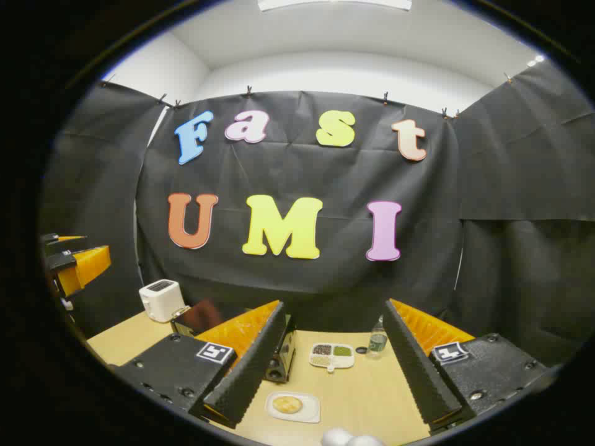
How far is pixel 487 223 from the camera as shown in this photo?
0.603 m

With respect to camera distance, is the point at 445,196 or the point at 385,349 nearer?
the point at 385,349

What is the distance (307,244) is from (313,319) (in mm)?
408

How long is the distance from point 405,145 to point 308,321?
121.4cm

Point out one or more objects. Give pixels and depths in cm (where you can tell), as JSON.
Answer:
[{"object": "table", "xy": [357, 390]}, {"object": "white toaster", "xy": [160, 299]}, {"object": "green bottle", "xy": [377, 339], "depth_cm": 52.2}, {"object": "white plate", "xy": [308, 410]}]

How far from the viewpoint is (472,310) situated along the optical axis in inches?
22.62

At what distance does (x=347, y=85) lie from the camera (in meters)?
1.062

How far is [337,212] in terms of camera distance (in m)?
0.935

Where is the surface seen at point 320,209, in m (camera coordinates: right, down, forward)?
(0.109, -0.071, 0.945)

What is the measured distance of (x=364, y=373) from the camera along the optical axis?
17.84 inches

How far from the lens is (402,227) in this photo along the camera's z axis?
2.885 ft

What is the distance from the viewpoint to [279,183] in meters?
0.973

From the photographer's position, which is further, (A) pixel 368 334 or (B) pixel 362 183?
(B) pixel 362 183

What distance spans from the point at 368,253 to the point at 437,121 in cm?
120.4

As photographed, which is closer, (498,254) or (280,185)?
(498,254)

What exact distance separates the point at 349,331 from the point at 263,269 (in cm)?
54.6

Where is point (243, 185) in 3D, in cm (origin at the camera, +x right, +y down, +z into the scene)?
(-27.4, -20.8, 96.0)

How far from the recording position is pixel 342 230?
0.914m
